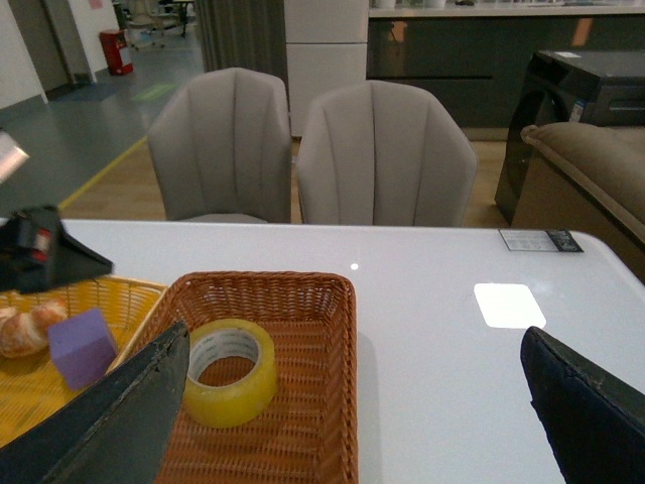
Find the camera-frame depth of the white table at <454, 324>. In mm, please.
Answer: 575 millimetres
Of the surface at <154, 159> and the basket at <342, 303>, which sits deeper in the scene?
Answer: The surface at <154, 159>
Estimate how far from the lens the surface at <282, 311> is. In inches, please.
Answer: 21.6 inches
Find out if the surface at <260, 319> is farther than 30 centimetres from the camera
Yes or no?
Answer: Yes
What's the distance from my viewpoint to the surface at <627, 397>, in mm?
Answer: 72 millimetres
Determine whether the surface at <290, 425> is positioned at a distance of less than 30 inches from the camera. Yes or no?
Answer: Yes
